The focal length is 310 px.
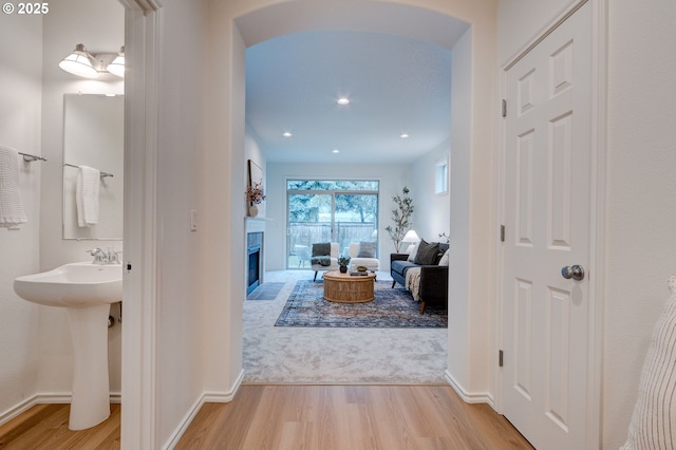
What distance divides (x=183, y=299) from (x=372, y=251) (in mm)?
5375

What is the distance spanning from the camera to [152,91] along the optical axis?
4.49 ft

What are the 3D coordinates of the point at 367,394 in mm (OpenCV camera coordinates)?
(190, 1107, 2031)

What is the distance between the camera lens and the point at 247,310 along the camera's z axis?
4.06m

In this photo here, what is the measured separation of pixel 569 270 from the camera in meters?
1.33

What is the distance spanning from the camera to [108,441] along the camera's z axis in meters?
1.59

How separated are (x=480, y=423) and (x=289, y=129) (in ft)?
15.1

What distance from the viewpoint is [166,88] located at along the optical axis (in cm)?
148

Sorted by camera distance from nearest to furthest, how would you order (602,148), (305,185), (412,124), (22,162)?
(602,148) < (22,162) < (412,124) < (305,185)

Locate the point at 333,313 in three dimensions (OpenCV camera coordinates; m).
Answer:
(-0.06, 1.11, 3.93)

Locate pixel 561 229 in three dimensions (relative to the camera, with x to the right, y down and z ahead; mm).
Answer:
(1011, 22, 1407)

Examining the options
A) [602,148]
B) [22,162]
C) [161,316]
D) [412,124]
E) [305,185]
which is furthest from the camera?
[305,185]

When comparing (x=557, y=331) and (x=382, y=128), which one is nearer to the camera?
(x=557, y=331)

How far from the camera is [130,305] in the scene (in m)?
1.34

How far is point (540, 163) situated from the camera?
1.54 meters

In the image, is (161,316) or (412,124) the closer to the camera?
(161,316)

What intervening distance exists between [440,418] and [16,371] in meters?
2.45

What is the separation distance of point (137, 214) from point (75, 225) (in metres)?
0.97

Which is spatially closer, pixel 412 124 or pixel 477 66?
pixel 477 66

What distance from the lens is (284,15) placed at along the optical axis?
2006mm

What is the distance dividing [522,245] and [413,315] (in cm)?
241

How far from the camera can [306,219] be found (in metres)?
7.77

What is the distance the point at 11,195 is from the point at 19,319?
2.37ft
